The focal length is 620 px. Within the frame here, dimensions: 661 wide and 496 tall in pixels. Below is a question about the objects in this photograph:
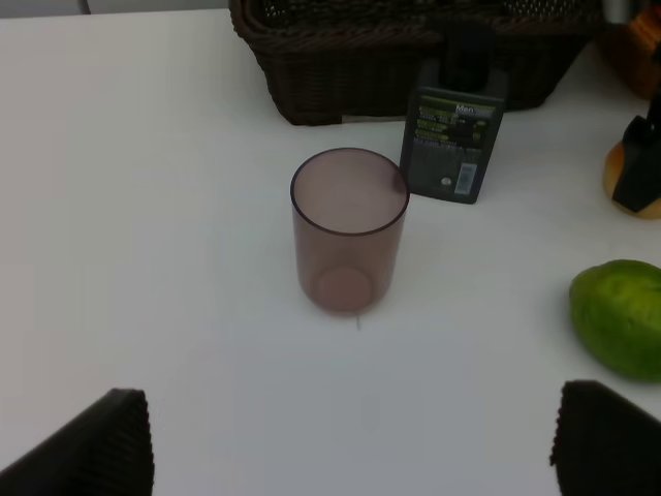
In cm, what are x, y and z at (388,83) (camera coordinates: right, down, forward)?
(4.2, -13.3, 49.6)

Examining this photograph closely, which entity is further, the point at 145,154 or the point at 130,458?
the point at 145,154

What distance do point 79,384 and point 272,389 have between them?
116 mm

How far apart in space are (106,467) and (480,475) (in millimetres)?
298

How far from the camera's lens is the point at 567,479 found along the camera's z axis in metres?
0.118

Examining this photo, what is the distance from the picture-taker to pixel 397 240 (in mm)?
370

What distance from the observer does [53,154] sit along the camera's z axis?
0.496m

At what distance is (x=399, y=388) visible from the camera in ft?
1.278

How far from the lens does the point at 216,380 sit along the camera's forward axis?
38.7cm

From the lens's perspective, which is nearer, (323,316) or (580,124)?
(323,316)

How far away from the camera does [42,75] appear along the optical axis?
55.1 centimetres

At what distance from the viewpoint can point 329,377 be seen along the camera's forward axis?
392 millimetres

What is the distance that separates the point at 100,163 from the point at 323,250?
0.233 m

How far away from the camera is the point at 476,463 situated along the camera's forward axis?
36.3 centimetres

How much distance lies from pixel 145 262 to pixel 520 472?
277 mm

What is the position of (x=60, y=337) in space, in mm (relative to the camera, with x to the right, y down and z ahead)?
(-174, 54, 400)

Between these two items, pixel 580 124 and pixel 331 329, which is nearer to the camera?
pixel 331 329
